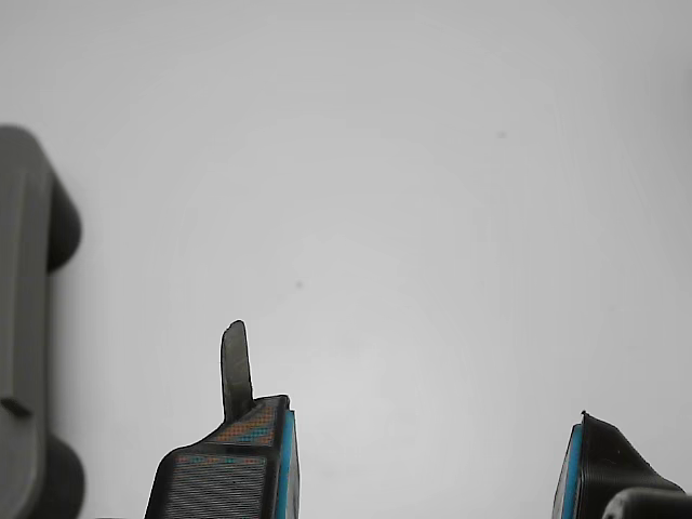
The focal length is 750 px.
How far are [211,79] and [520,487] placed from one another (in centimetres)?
24.5

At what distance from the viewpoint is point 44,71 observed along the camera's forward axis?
1.211 feet

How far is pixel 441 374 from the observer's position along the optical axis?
0.30 meters

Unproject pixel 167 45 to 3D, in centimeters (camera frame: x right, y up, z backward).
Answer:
(-10.4, 12.5, -37.4)

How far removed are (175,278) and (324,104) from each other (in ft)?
0.37

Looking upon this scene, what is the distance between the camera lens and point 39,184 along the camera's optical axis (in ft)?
0.89

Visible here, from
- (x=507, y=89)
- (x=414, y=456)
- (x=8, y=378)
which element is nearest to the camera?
(x=8, y=378)

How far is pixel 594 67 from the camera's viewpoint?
369mm

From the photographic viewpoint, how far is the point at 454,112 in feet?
1.16

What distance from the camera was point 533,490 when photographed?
0.27 meters

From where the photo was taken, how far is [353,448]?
0.28m

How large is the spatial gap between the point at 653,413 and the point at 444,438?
0.09 m

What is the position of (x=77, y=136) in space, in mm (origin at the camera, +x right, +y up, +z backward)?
(-143, 71, -348)

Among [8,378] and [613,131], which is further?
[613,131]

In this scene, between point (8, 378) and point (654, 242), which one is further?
point (654, 242)

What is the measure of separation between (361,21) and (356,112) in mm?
65

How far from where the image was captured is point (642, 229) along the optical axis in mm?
325

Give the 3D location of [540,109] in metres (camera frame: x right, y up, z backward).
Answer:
(0.090, 0.083, -0.354)

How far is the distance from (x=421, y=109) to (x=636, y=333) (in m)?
0.15

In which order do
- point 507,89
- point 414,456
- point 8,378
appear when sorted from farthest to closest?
point 507,89 → point 414,456 → point 8,378

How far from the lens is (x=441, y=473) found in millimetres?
278

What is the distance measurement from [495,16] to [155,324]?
24.3 centimetres
